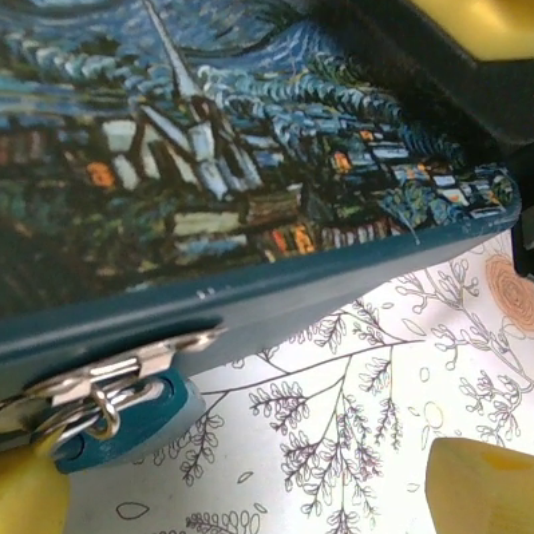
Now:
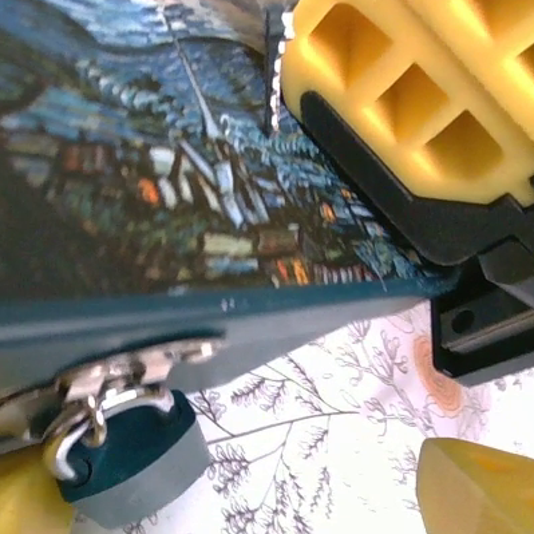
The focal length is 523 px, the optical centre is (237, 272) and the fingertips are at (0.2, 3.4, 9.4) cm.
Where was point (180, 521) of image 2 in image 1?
[237, 458]
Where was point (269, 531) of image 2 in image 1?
[332, 464]
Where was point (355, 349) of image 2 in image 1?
[417, 276]
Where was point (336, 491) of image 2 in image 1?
[403, 421]
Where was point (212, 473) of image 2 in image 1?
[267, 411]
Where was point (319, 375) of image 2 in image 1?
[378, 305]
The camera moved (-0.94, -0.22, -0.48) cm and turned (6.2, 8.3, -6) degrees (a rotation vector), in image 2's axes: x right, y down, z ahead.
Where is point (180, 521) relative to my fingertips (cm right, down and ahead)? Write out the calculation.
Same point in image 1: (237, 458)
Lens distortion: small
Corrected for the turn = (237, 458) rotated by (-6.2, -8.3, 6) degrees = (135, 522)
Shift in x = 135 − 180 = -45 px
Pixels from centre = 135 − 237 = -102 px
Depth = (focal length × move right − pixels from centre × move ahead) / shift = (523 × (-0.94) − (-102) × (-0.48)) / (-45) = (-491.62 − 48.96) / (-45) = -540.58 / (-45) = 12.0 cm
Right of the camera = (x − centre x) × depth / focal length = (180 − 237) × 12.0 / 523 = -1.3 cm
Down from the camera = (y − centre y) × depth / focal length = (521 − 272) × 12.0 / 523 = 5.7 cm
Offset = (right, down, depth) − fingertips = (-1.3, 5.7, 12.0) − (0.2, 3.4, 9.4) = (-1.5, 2.3, 2.6) cm
Between the fingers? no
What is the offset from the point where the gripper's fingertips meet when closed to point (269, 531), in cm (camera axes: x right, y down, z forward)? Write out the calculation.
Same point in image 1: (332, 464)
Lens distortion: small
Corrected for the turn = (332, 464) rotated by (-6.2, -8.3, 6) degrees = (234, 533)
Shift in x = 234 − 269 = -35 px
Pixels from centre = 234 − 237 = -3 px
Depth = (focal length × move right − pixels from centre × move ahead) / shift = (523 × (-0.94) − (-3) × (-0.48)) / (-35) = (-491.62 − 1.44) / (-35) = -493.06 / (-35) = 14.1 cm
Right of the camera = (x − centre x) × depth / focal length = (269 − 237) × 14.1 / 523 = 0.9 cm
Down from the camera = (y − centre y) × depth / focal length = (531 − 272) × 14.1 / 523 = 7.0 cm
Offset = (right, down, depth) − fingertips = (0.9, 7.0, 14.1) − (0.2, 3.4, 9.4) = (0.7, 3.6, 4.7) cm
Between the fingers? no
